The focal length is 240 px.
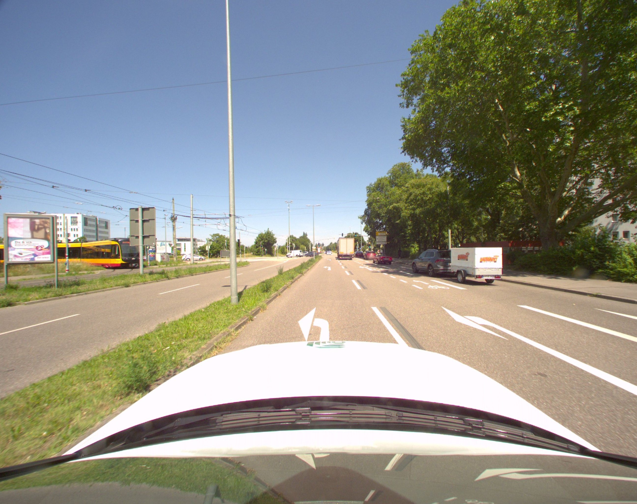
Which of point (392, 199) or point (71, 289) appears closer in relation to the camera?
point (71, 289)

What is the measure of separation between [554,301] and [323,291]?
23.4ft

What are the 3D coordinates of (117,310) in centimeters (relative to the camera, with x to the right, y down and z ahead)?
(-590, 170, 683)

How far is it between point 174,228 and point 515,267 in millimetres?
45567

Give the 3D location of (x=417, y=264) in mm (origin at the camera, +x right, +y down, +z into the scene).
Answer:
(6440, 950, 16205)

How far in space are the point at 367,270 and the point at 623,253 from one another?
13019 mm

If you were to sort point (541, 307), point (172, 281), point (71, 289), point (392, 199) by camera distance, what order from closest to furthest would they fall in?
point (541, 307) < point (71, 289) < point (172, 281) < point (392, 199)

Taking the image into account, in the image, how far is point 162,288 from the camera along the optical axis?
1154cm

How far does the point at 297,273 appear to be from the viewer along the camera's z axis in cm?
1433

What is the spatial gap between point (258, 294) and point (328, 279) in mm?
5627

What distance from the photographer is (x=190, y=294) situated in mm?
9298

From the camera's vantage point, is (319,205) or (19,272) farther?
(319,205)

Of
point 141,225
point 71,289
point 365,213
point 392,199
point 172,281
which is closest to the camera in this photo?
point 71,289

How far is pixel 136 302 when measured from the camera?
8007 millimetres

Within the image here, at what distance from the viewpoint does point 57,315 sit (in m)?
6.48

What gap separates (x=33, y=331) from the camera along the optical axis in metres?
5.07

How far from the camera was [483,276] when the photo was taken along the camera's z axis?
10.2 meters

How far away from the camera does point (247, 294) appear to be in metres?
8.01

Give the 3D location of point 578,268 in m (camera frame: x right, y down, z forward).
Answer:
(12.04, 0.83, 11.23)

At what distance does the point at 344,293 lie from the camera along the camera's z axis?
8.65 metres

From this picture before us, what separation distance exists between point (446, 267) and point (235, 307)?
37.8 ft

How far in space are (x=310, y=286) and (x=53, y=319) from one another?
306 inches

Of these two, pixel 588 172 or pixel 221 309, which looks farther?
pixel 588 172
